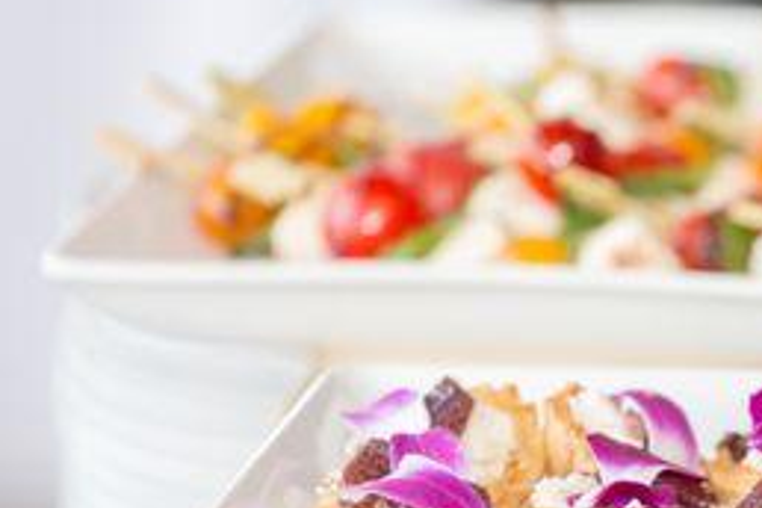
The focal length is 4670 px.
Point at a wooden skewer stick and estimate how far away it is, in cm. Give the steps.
Position in the image: (149, 155)
Opposite edges: (98, 137), (205, 175)
Size in pixels = √((205 − 98)² + (175 − 137)²) = 114 px
Real size ≈ 3.3 cm
Depth = focal length × real size ÷ size in pixels = 4670 × 3.3 ÷ 114 = 135.2 cm
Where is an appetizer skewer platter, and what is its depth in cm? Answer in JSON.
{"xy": [692, 193], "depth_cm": 141.3}
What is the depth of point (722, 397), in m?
1.147
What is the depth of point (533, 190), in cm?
134.4
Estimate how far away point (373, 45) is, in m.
1.562
